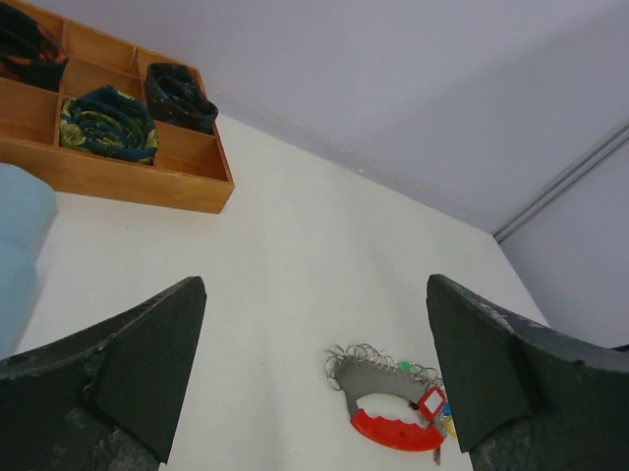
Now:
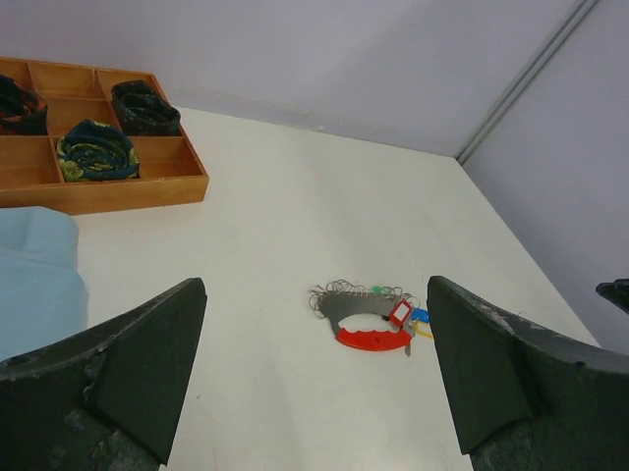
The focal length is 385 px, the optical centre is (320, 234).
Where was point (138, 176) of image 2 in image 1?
[151, 163]
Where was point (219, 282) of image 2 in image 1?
[218, 315]
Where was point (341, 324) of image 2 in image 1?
[360, 403]
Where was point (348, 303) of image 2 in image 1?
[371, 377]
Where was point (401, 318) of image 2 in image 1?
[433, 410]
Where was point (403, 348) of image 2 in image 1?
[431, 453]
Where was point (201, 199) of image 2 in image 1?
[219, 211]
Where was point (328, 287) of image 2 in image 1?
[349, 351]
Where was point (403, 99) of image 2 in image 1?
[453, 160]
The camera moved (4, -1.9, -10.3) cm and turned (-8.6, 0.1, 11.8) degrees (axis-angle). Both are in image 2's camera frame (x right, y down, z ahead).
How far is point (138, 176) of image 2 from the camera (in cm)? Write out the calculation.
Match in image 1: (151, 163)
Lens distortion: small
Corrected for the turn = (151, 163) rotated by (8.6, -0.1, -11.8) degrees = (127, 140)
Parallax in y = 140 - 176 = -36 px
Pixels from centre = 140 - 234 = -94 px
Depth = (focal length * move down - pixels from centre * move ahead) / parallax = (385 * (-1.9) - (-94) * (-10.3)) / (-36) = (-731.5 - 968.2) / (-36) = -1699.7 / (-36) = 47.2 cm
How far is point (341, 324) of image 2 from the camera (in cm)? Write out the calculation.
Match in image 1: (360, 403)
Lens distortion: small
Corrected for the turn = (360, 403) rotated by (8.6, -0.1, -11.8) degrees = (384, 327)
Parallax in x = 384 - 341 = 43 px
Pixels from centre = 384 - 320 = 64 px
Depth = (focal length * move right - pixels from centre * move ahead) / parallax = (385 * 4 - 64 * (-10.3)) / 43 = (1540 - (-659.2)) / 43 = 2199.2 / 43 = 51.1 cm
